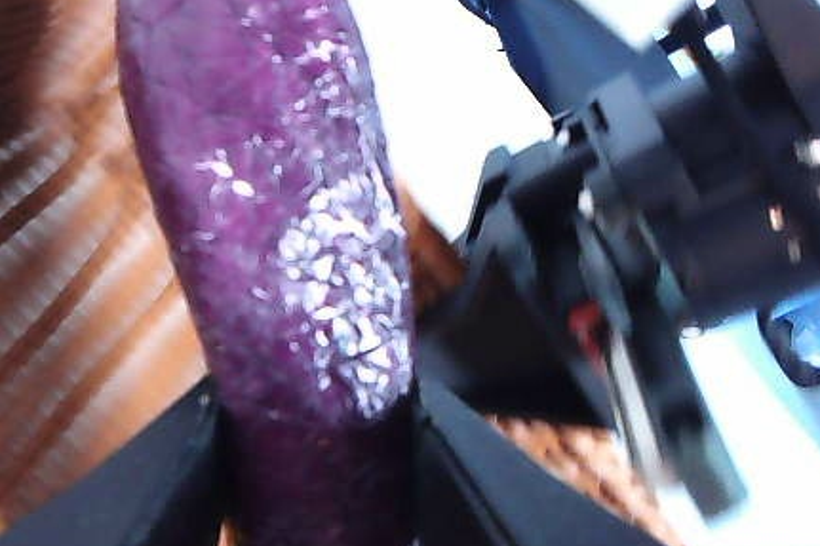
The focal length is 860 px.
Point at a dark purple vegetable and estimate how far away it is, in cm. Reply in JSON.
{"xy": [282, 337], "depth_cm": 10.0}
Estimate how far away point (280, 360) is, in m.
0.10
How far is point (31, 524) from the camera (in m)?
0.08
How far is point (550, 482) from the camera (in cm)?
8.6
